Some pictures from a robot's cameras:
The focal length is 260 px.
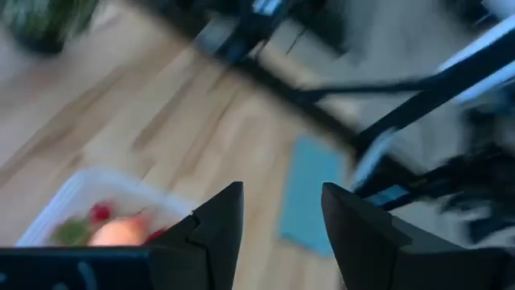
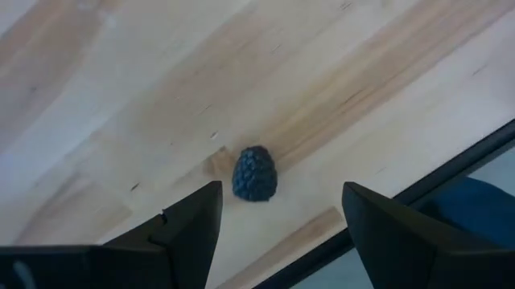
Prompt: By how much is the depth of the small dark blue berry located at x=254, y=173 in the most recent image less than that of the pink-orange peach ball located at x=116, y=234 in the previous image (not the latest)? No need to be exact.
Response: 6 inches

